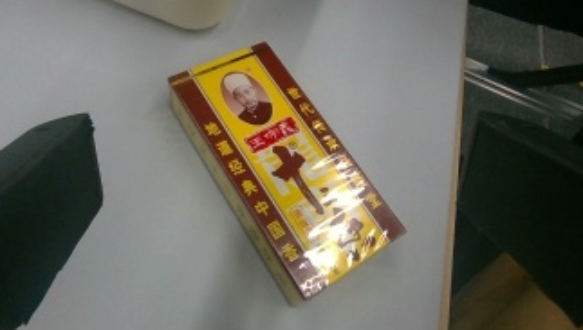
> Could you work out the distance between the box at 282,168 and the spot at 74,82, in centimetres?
12.0 centimetres
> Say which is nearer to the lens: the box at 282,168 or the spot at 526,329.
The box at 282,168
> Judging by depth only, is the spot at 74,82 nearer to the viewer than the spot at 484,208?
No
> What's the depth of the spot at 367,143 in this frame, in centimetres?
22.9 centimetres
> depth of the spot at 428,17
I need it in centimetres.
29.4 centimetres
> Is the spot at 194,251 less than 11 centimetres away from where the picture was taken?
No
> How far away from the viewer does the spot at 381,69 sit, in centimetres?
25.8 centimetres
